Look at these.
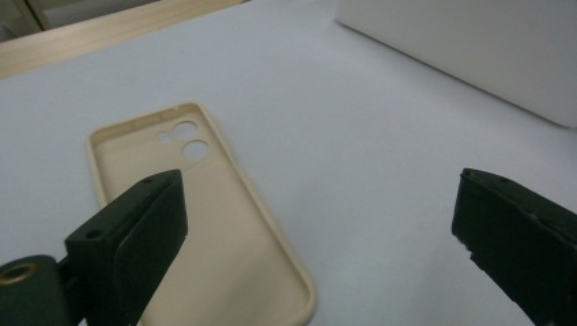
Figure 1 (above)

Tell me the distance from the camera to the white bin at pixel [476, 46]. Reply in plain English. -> Its depth is about 10in.
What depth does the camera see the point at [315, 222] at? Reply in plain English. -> Roughly 7in.
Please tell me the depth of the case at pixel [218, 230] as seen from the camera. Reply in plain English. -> About 7in.
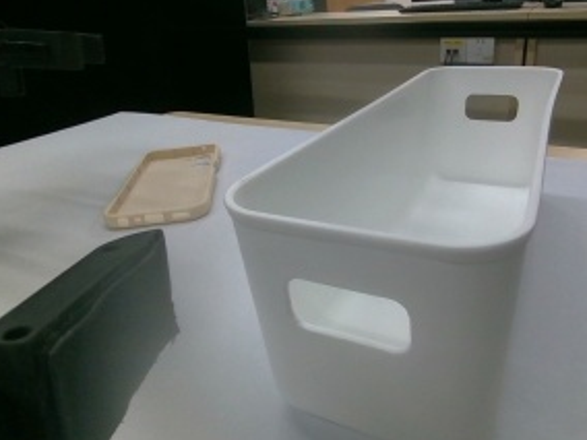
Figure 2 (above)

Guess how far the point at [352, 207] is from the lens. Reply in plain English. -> 10in from the camera.
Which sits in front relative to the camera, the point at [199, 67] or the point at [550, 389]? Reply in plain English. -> The point at [550, 389], by the look of it.
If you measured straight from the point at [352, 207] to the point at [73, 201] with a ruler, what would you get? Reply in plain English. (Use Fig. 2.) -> About 12in.
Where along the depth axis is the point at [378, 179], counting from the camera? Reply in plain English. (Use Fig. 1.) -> About 8in.
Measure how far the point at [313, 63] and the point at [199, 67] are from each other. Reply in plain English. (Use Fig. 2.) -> Around 16in, point to point.
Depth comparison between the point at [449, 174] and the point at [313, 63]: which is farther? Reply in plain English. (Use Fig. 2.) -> The point at [313, 63] lies farther out.
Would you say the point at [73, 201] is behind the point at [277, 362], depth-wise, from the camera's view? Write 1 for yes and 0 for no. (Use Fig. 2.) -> 1
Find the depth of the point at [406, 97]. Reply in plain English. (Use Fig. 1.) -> Depth: 10in.
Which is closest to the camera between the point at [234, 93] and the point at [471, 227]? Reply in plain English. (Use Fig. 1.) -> The point at [471, 227] is closest.
